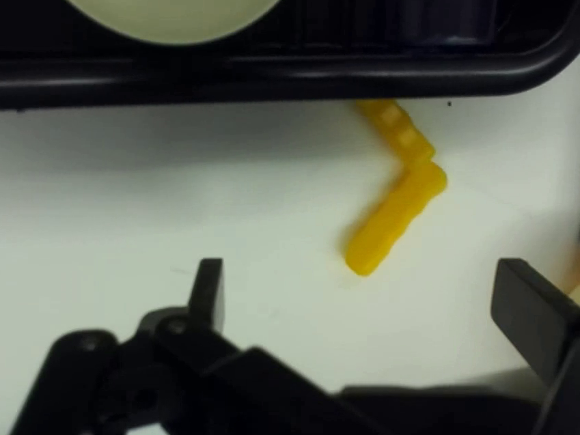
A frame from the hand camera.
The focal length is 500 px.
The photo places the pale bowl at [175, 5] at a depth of 0.149 metres.
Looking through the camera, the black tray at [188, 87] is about 0.149 metres away.
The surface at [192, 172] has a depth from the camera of 0.185 metres.
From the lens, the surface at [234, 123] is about 0.182 metres away.
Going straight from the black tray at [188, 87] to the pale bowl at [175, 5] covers 0.025 metres.
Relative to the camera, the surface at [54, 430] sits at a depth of 0.083 metres.
